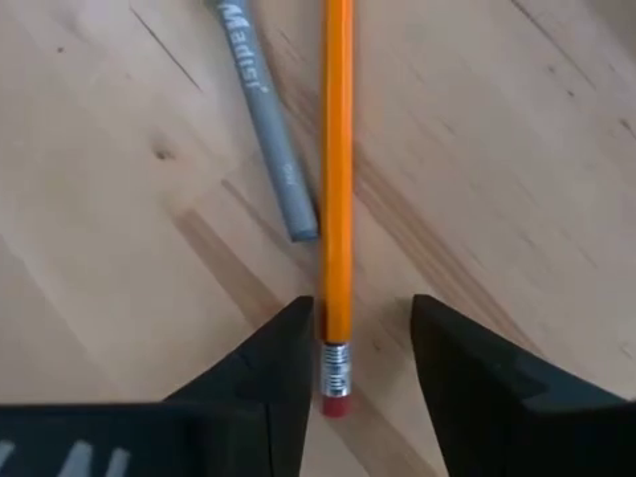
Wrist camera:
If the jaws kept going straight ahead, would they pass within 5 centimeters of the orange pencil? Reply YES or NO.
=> YES
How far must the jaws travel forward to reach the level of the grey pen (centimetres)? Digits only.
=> 1.5
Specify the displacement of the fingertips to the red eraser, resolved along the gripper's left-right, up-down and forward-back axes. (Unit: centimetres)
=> left: 0.9, down: 2.2, back: 0.9
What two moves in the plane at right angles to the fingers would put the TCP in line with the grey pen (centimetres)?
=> left: 2.5, up: 4.2
